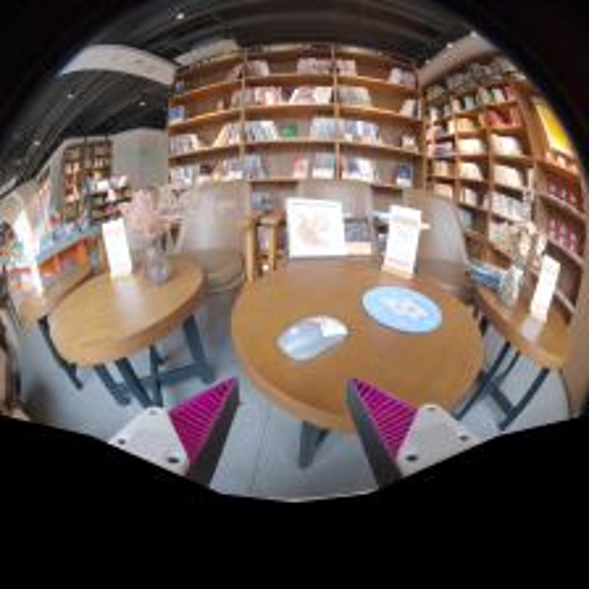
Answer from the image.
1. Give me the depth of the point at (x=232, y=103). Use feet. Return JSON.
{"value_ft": 5.1}
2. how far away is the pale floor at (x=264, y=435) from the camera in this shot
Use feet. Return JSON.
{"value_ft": 2.3}
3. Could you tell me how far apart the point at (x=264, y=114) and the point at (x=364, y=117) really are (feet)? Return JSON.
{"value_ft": 3.2}
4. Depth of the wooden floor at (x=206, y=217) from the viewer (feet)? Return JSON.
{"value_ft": null}
